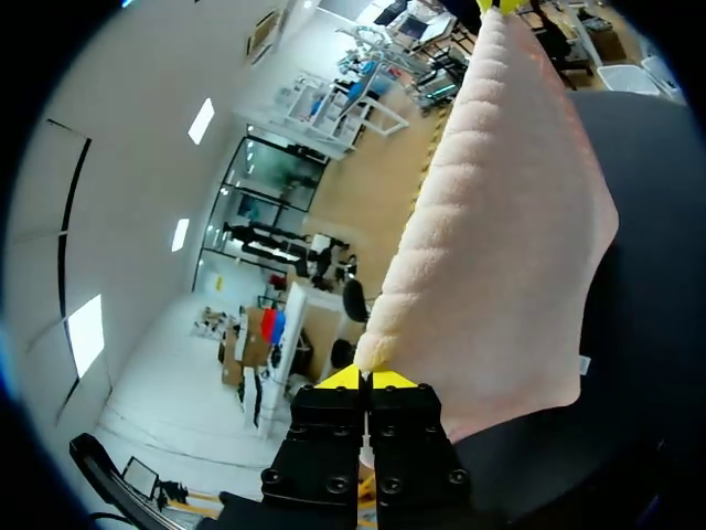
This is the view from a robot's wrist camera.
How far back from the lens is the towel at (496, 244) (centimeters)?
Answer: 11.9
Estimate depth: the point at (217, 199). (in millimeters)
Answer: 3215
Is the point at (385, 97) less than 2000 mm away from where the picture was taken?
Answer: nope
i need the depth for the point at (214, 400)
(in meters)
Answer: 1.660
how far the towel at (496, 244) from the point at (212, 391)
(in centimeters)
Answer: 255.7
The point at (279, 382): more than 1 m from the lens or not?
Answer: yep
